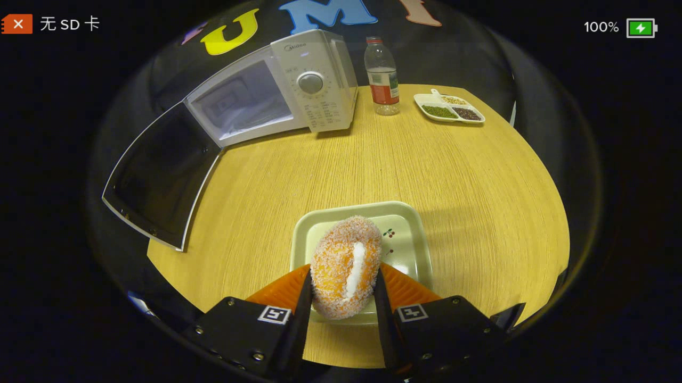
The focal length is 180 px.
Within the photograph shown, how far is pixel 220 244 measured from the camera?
0.228m

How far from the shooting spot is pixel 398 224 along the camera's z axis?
0.191 meters

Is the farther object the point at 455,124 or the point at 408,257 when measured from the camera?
the point at 455,124

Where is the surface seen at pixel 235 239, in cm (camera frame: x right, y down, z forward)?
(-17.1, 8.1, 22.7)

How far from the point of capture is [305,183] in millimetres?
261

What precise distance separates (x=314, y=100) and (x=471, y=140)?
0.298 metres

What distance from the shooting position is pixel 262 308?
0.206ft

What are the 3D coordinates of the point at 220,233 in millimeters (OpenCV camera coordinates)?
(-217, 78, 241)

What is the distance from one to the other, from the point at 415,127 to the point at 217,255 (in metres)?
0.451

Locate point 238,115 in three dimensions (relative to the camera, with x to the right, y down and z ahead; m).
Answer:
(-0.282, -0.249, 0.354)

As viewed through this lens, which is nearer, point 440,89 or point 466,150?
point 466,150

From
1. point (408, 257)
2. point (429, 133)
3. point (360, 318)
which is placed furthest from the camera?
point (429, 133)

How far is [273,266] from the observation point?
7.52 inches

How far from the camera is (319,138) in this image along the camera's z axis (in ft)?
1.066

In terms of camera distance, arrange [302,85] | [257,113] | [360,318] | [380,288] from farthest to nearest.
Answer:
[257,113], [302,85], [360,318], [380,288]

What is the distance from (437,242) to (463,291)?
7.8 cm

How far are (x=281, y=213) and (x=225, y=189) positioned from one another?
0.603ft

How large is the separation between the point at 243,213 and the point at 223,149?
0.983ft

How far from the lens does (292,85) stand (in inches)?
8.44

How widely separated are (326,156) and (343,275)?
0.750 feet

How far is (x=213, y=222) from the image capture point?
0.853ft

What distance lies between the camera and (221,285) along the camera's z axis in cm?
18.1

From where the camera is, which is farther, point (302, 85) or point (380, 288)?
point (302, 85)
